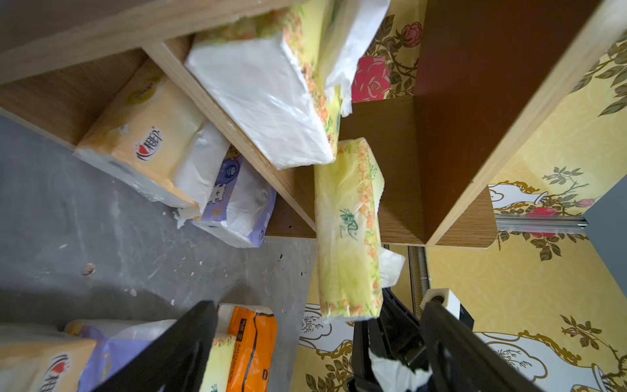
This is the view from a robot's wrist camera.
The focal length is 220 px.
Prompt: Swiping the lavender pack at <237, 201> toward the gripper: left or right, from the camera's view?
[A] left [B] right
Response: [B] right

Prompt: Cutting a taut straight cable from the camera to each object, which object, the cream pack at <145, 149> or the lavender pack at <237, 201>, gets the longer cable?
[A] the lavender pack [B] the cream pack
Response: [A] the lavender pack

Prompt: Measuring the cream pack at <145, 149>'s sideways offset from the gripper along the camera's left-to-right axis, is it positive or negative?
[A] positive [B] negative
Response: [B] negative

